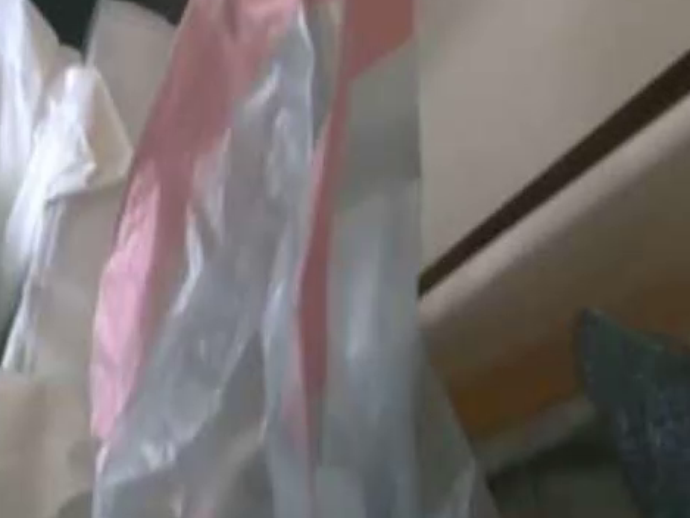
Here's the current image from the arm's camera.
Let me know the depth of the spot at pixel (x=19, y=144). In centimetres, please. Number only.

64.7

distance from camera to the spot at pixel (x=90, y=11) in centimetres? Number only.

74.6

How far is the spot at pixel (x=523, y=131) from where the picture was taken in centimetres? Number only.

45.3

How far does the camera sit from the spot at pixel (x=16, y=423) in centimetres? Number only.

41.9

Of the spot at pixel (x=65, y=270) and the spot at pixel (x=677, y=75), which lies nearer to the camera?

spot at pixel (x=677, y=75)

Determine whether the spot at pixel (x=62, y=439) is positioned at a distance of less than 30 cm from the camera.

No

What's the as-the-crow-flies distance from the spot at pixel (x=90, y=11) to the spot at pixel (x=677, y=75) in centimetres? Number only.

56.9

